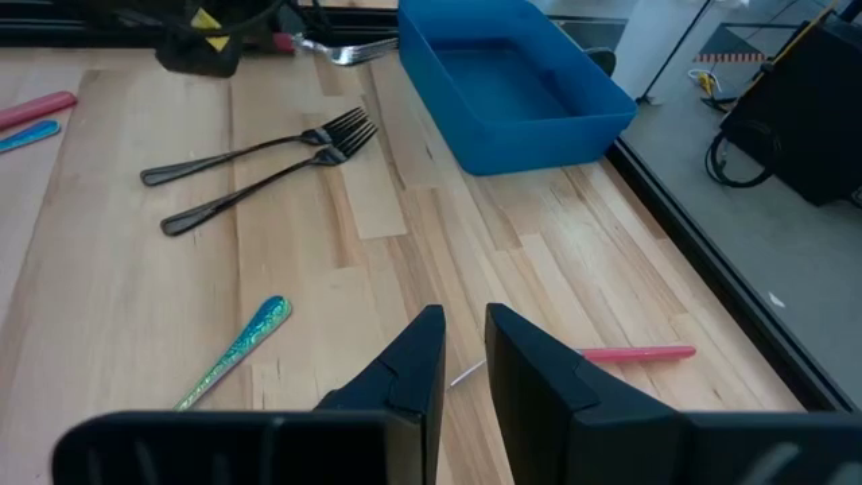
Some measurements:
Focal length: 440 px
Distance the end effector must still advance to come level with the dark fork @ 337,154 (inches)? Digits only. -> 12.6
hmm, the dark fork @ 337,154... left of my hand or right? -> left
